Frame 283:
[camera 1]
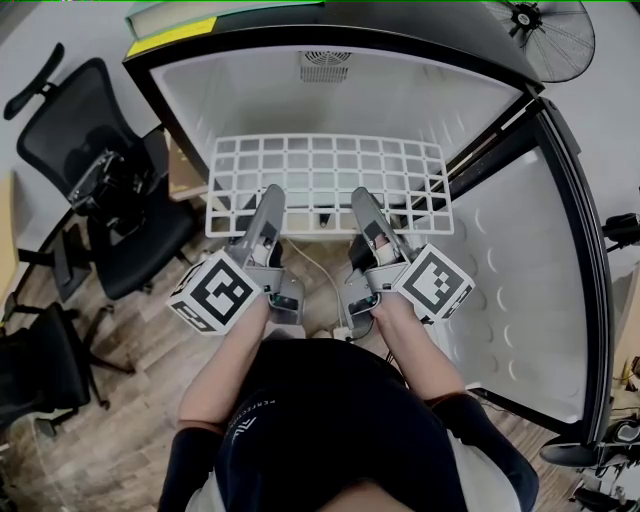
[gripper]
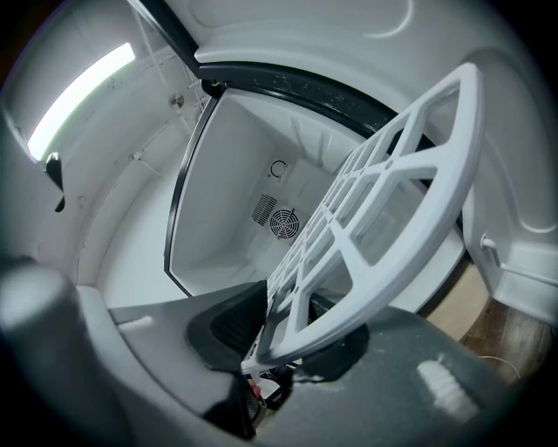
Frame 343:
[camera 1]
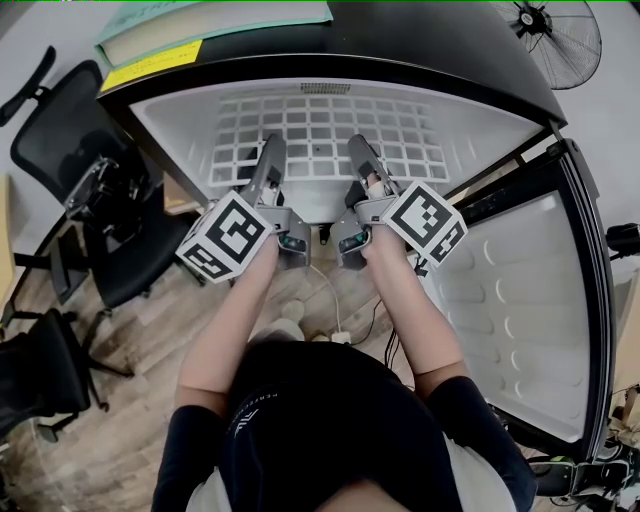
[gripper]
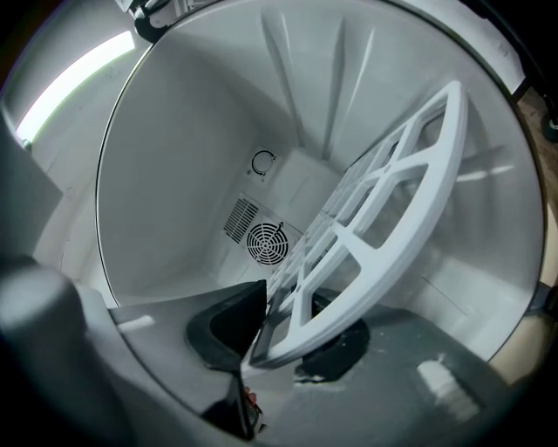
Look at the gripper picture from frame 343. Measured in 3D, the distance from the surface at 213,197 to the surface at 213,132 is 0.115 meters.
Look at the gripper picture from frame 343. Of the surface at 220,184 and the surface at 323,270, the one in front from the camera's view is the surface at 323,270.
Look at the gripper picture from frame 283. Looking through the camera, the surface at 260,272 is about 0.390 meters away.
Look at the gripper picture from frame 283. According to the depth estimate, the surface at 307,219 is 0.335 meters from the camera.
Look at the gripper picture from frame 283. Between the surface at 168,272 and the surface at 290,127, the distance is 0.378 meters.
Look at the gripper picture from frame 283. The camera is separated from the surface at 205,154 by 0.173 meters.
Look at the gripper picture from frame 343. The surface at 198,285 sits 0.248 meters from the camera.
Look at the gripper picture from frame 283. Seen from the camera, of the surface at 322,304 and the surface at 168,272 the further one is the surface at 168,272.
